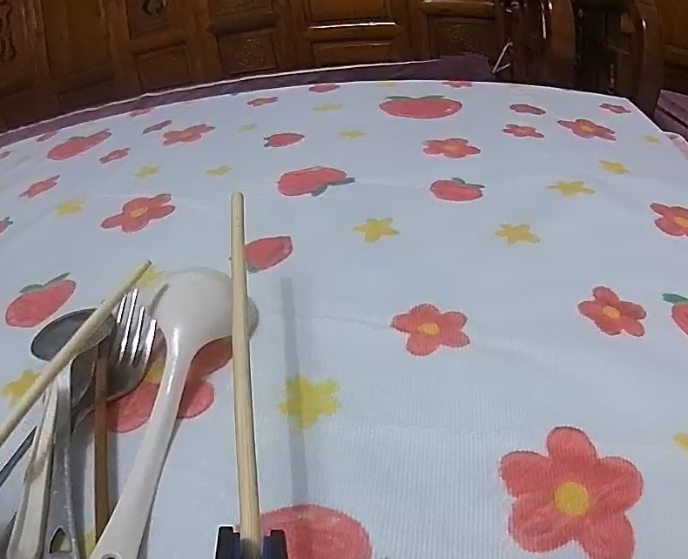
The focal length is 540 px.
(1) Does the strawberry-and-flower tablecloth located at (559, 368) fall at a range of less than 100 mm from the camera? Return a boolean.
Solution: false
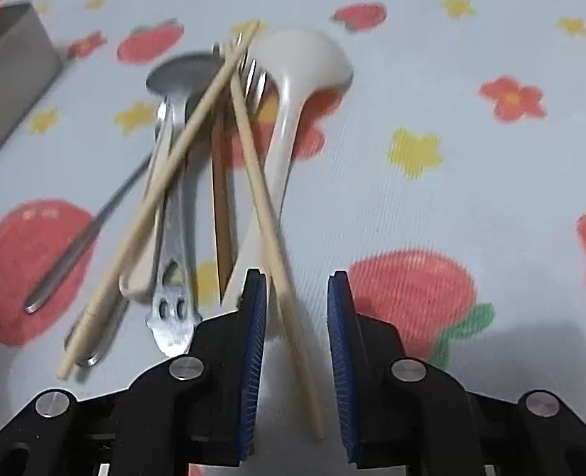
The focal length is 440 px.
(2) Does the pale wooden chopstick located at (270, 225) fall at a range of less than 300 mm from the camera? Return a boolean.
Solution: true
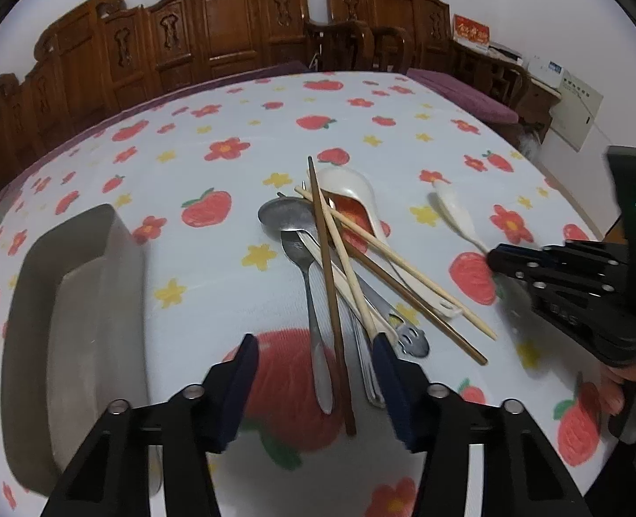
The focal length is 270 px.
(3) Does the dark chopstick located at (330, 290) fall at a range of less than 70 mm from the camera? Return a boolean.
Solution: false
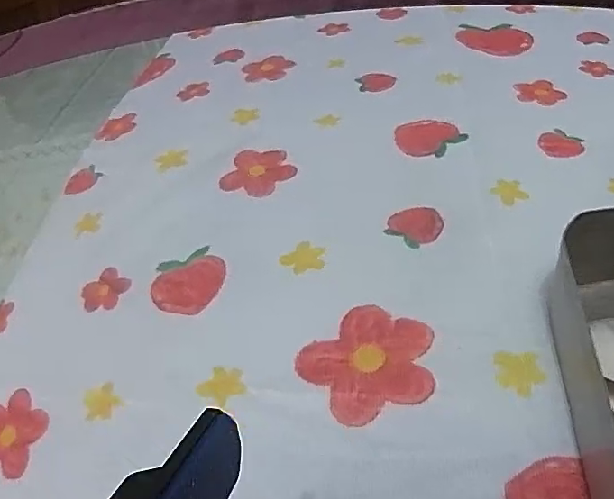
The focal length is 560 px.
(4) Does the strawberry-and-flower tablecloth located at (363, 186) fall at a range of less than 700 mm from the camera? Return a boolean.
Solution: true
